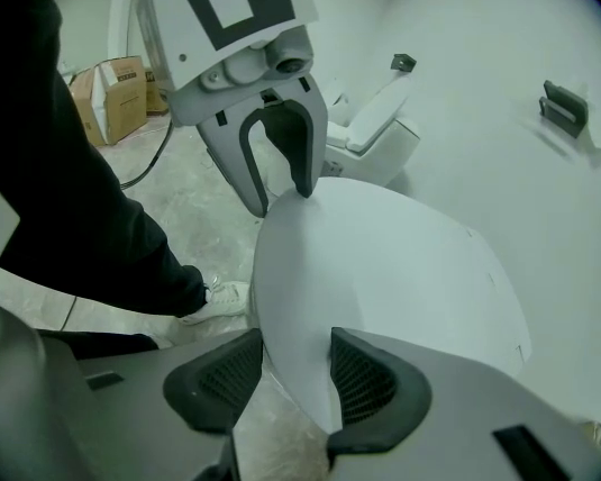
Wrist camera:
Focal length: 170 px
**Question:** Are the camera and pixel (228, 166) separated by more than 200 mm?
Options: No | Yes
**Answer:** No

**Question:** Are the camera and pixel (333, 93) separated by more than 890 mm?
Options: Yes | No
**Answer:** Yes

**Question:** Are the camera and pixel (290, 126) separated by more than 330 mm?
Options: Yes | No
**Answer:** No

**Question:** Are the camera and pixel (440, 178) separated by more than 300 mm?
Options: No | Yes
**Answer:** Yes

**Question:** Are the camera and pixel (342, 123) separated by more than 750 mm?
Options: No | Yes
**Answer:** Yes

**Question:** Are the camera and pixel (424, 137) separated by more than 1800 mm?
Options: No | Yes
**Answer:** No

